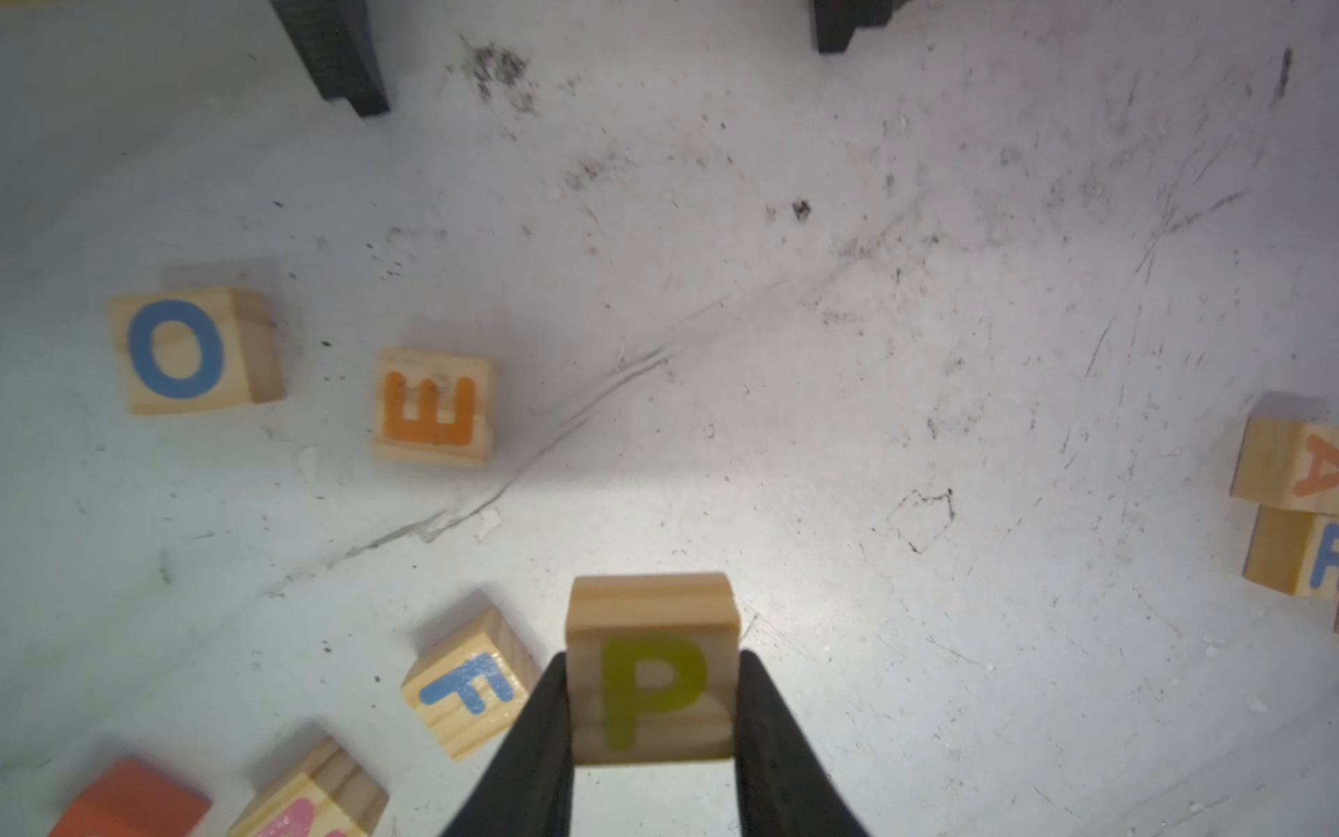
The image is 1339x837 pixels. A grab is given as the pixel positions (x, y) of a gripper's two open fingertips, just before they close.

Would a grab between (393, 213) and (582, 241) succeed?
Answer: No

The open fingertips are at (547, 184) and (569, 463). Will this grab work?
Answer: No

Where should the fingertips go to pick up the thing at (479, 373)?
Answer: [[351, 398], [536, 409]]

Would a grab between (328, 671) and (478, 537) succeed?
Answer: No

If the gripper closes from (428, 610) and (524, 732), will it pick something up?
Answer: Yes

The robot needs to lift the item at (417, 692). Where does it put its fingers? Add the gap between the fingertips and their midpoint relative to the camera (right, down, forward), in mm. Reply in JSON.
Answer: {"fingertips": [[409, 721], [547, 624]], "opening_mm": 53, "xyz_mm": [-58, 79, 153]}

